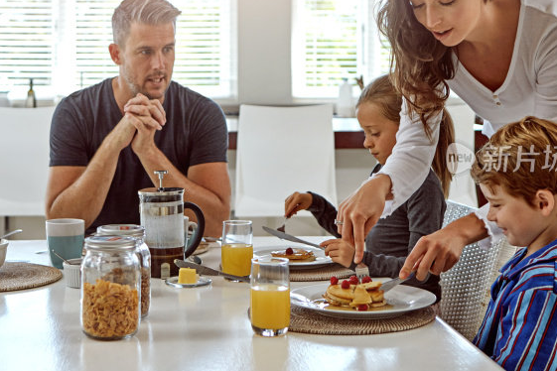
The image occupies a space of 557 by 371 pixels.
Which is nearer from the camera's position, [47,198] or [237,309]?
[237,309]

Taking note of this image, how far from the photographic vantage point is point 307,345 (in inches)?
45.3

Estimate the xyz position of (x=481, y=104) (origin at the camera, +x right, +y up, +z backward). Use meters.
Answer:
(0.44, 0.18, -1.79)

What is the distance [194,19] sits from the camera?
19.9 ft

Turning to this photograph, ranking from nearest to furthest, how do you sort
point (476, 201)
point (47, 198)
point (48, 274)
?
point (48, 274) → point (47, 198) → point (476, 201)

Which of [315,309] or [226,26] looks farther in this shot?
[226,26]

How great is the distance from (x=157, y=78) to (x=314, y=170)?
135 cm

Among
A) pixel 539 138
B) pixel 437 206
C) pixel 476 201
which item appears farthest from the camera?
pixel 476 201

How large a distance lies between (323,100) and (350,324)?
4964 mm

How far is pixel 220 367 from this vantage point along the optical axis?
1.04 m

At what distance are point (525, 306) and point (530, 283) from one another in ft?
0.13

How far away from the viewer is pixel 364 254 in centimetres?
173

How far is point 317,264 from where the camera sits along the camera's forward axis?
1.71m

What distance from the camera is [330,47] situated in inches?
243

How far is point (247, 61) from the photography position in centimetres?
599

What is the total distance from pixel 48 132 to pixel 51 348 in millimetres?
2483

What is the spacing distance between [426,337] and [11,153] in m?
2.67

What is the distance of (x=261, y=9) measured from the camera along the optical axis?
596cm

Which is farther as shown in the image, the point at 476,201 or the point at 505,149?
the point at 476,201

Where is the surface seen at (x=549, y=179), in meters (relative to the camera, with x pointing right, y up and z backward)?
(0.44, 0.01, -1.33)

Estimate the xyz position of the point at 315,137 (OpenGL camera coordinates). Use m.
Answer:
(0.16, 0.21, -3.59)

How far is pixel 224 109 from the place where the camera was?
19.5 feet

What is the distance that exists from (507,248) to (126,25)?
127cm
